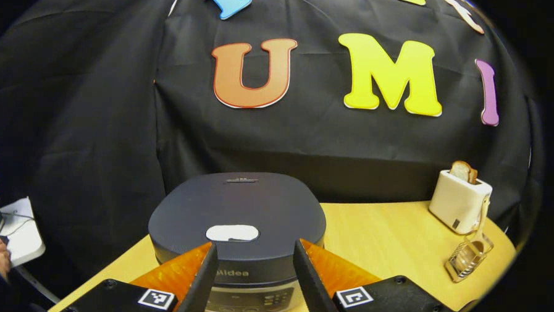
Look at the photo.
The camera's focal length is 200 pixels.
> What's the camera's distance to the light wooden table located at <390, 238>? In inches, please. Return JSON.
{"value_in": 15.1}
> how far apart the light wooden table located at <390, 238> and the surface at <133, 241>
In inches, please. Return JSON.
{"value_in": 37.2}
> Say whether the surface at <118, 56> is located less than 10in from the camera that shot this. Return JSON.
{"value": false}
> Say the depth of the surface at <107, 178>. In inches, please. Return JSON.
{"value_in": 20.6}
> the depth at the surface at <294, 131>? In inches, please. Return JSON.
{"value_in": 23.0}
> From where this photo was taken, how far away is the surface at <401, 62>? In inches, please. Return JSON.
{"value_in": 17.3}
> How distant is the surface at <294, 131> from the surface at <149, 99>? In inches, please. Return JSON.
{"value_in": 23.2}
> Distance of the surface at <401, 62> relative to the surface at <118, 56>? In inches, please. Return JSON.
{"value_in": 39.4}
